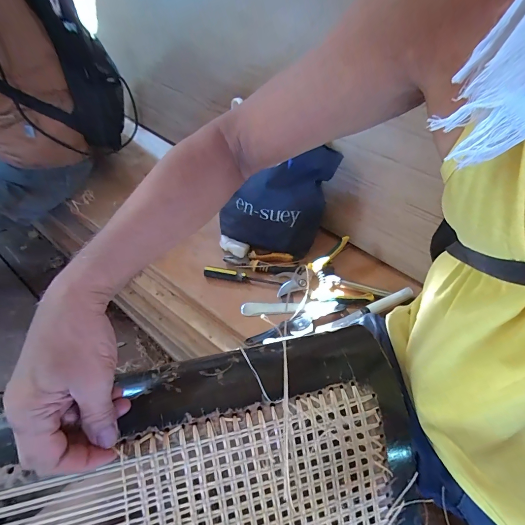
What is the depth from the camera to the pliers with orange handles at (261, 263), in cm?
63.3
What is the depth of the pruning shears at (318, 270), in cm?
59.1
